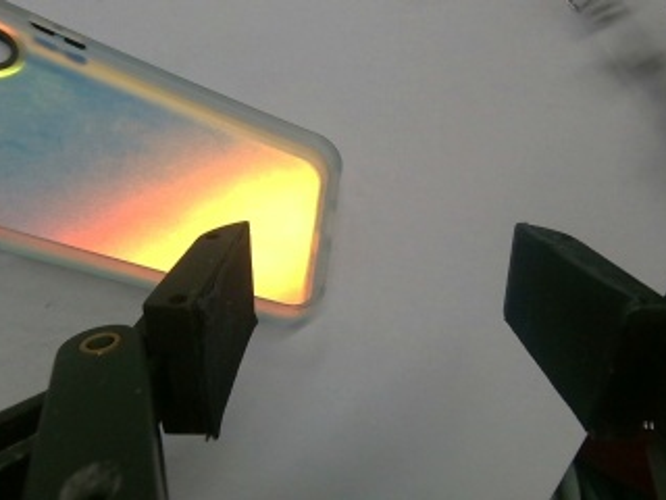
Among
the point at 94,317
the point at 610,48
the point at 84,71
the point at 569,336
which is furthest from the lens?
the point at 610,48

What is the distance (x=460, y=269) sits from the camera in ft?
0.629

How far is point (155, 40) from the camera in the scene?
171 mm

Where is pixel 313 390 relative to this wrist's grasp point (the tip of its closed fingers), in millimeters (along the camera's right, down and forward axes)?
(-17, 43, 33)

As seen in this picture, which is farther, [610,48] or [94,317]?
[610,48]

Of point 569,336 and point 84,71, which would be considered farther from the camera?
point 84,71

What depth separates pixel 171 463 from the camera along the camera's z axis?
12.0 centimetres

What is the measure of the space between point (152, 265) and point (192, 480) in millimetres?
62

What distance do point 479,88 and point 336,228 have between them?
0.136m

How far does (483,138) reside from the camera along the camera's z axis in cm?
23.3

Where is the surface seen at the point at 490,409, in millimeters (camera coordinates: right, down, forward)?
(60, 61, 171)

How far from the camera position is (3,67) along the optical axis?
142 millimetres

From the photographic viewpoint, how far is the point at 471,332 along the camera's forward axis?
0.181 metres

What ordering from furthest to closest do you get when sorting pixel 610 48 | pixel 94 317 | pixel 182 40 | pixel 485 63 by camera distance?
pixel 610 48, pixel 485 63, pixel 182 40, pixel 94 317

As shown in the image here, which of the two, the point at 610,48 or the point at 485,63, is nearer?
the point at 485,63

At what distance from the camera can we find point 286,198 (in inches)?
6.61

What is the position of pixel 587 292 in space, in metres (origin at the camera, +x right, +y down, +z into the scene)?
(0.044, 0.007, 0.077)

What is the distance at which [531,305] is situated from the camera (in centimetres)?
9.3

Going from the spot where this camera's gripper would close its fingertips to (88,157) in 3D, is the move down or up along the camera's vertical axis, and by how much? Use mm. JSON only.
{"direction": "up", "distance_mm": 32}

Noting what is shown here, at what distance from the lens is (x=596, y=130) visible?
0.934 ft

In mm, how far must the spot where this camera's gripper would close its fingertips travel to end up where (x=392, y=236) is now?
73

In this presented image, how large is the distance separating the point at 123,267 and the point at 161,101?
65mm

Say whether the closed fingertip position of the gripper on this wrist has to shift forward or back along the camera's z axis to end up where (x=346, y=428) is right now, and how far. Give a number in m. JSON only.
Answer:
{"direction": "forward", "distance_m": 0.033}

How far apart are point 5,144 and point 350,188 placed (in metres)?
0.116

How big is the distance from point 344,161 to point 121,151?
84 mm

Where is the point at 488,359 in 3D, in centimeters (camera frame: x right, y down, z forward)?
(6.2, 4.4, 18.0)

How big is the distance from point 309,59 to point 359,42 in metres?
0.034
